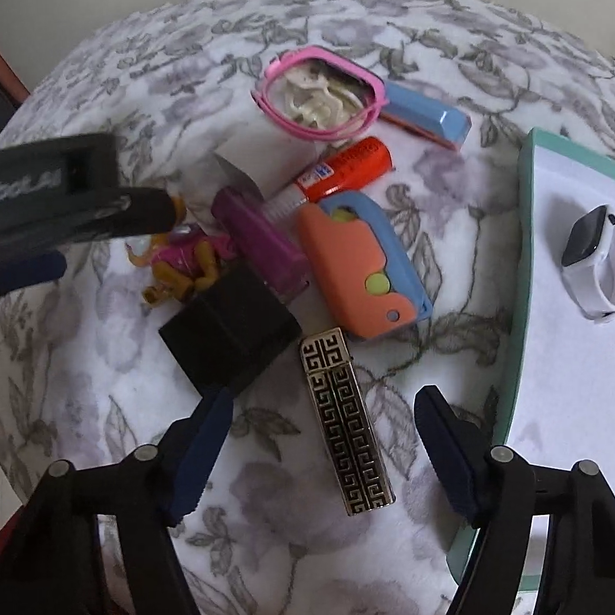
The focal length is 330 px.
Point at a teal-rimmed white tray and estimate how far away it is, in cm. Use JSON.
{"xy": [526, 247], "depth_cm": 12.6}
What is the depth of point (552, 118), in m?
0.16
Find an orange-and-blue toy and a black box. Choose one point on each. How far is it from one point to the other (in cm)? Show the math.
Orange-and-blue toy: pixel (357, 269), depth: about 13.6 cm
Black box: pixel (231, 332), depth: about 12.9 cm
Gap across the image: about 5.8 cm
Depth gap = 13.6 - 12.9 = 0.7 cm
Total distance = sqrt(gap across the image^2 + depth gap^2) = sqrt(5.8^2 + 0.7^2) = 5.8 cm
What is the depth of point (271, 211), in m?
0.16
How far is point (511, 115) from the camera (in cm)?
17.1
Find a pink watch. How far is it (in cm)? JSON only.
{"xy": [320, 95], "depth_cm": 15.5}
